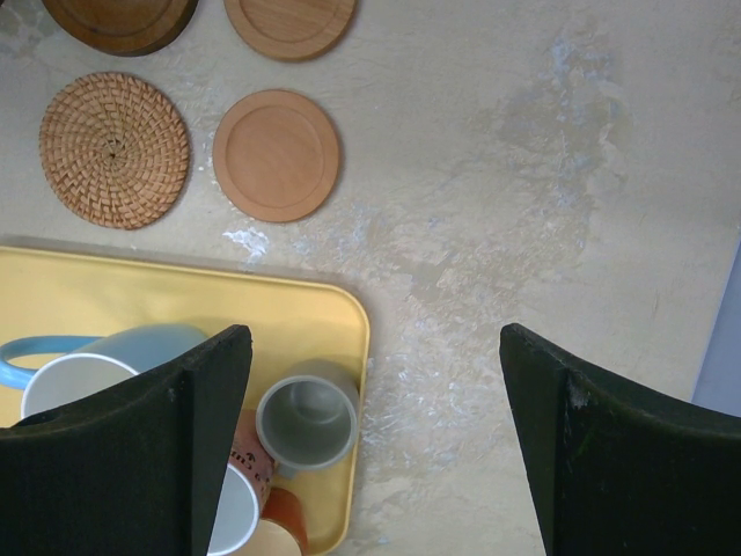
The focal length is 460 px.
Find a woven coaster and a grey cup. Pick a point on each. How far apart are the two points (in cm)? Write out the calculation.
Woven coaster: pixel (114, 145), depth ≈ 31.9 cm
Grey cup: pixel (309, 410), depth ≈ 34.3 cm
Difference in the image plane ≈ 23.7 cm
Depth difference = 34.3 - 31.9 = 2.4 cm
Total distance = √(difference in the image plane² + depth difference²) = √(23.7² + 2.4²) = 23.8 cm
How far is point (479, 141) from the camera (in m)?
0.318
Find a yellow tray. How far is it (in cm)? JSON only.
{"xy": [52, 292], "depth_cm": 34.0}
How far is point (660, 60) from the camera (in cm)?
30.6
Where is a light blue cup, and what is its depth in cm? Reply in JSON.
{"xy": [96, 364], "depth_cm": 25.2}
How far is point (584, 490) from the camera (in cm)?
9.0
